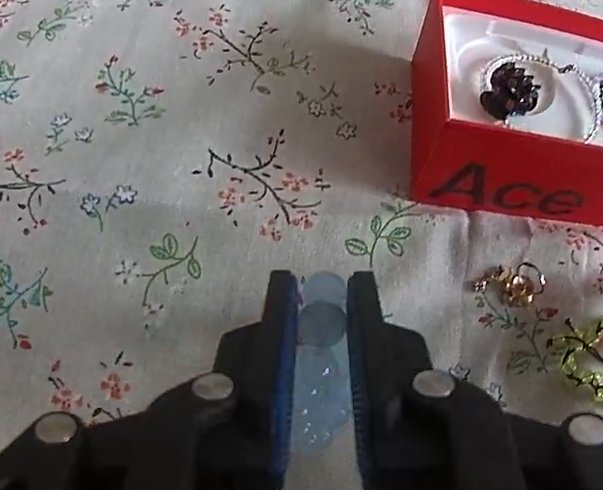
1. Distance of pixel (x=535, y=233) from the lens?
8.5 in
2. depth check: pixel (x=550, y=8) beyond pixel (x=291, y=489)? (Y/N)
Y
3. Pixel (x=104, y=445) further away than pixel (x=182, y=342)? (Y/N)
N
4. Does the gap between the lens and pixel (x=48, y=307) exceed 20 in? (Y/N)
N
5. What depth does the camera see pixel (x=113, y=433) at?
2.8 in
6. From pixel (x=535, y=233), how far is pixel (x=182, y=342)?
6.2 in
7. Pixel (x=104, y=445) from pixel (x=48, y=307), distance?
5.1 in
